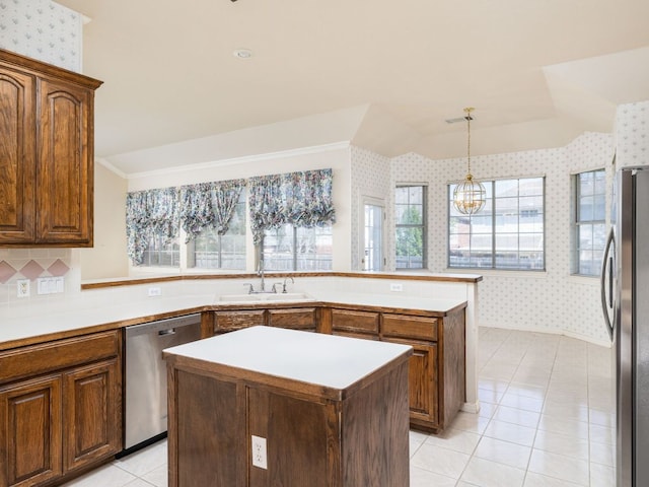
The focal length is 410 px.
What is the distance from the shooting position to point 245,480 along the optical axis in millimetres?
1561

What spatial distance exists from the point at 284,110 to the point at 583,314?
195 inches

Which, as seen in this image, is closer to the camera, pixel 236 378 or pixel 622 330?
pixel 236 378

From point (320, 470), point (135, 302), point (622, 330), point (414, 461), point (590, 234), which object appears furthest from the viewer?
point (590, 234)

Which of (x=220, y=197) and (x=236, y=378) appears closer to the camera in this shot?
(x=236, y=378)

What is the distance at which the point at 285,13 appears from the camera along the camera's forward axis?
2.81m

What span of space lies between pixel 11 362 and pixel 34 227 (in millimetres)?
789

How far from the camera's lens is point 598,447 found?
2832 millimetres

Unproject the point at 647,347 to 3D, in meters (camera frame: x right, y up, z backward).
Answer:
(1.59, -0.51, -2.03)

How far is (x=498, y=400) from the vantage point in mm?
3680

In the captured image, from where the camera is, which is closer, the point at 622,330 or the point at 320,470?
the point at 320,470

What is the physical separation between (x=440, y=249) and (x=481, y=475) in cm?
494

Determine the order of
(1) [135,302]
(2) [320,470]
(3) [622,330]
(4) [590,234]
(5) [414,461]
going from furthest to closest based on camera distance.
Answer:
(4) [590,234] → (1) [135,302] → (5) [414,461] → (3) [622,330] → (2) [320,470]

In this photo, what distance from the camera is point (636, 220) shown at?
2.08 meters

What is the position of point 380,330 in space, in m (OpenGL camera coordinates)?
(0.44, -0.67, -3.21)

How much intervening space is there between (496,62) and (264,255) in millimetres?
4123

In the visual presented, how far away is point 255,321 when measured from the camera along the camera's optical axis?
11.1ft

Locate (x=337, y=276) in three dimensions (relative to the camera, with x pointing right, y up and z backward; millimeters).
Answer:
(130, -338, -4238)

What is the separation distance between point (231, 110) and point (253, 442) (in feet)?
13.5

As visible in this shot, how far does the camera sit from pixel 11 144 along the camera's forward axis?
7.71ft

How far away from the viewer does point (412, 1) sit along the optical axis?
2.69 meters

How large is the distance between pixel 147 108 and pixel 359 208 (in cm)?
289

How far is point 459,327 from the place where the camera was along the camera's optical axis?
131 inches
